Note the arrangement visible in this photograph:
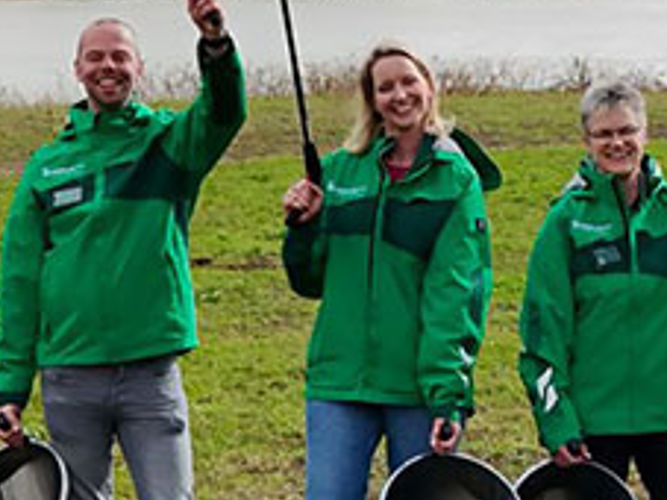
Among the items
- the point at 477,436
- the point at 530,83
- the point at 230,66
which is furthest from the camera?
the point at 530,83

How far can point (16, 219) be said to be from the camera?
7226 mm

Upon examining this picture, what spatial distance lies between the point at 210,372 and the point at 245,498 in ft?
9.10

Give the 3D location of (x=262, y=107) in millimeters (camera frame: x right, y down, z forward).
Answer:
(-736, -1487, 29316)

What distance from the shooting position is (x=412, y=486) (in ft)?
23.6

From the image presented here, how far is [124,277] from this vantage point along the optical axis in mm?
7031

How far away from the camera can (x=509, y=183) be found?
828 inches

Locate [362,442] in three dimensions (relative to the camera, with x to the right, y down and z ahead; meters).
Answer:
(0.08, 0.49, 7.20)

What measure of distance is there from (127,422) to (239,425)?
4.40m

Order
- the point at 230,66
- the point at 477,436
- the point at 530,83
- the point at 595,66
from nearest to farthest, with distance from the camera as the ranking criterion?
the point at 230,66, the point at 477,436, the point at 530,83, the point at 595,66

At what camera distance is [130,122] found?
7108 mm

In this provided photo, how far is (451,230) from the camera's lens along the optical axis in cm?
711

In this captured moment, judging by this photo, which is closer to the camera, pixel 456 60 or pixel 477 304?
pixel 477 304

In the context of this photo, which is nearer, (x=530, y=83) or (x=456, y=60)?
(x=530, y=83)

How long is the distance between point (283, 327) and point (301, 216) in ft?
23.7

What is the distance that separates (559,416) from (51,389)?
1.32 m

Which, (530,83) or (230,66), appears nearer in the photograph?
(230,66)

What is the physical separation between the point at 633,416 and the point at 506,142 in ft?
57.6

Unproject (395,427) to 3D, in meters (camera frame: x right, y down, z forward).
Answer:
(0.16, 0.46, 7.21)

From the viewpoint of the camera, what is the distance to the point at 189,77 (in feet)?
117

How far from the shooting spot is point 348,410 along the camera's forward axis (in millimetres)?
7170

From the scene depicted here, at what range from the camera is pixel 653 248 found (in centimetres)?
738

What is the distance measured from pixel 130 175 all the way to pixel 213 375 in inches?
229
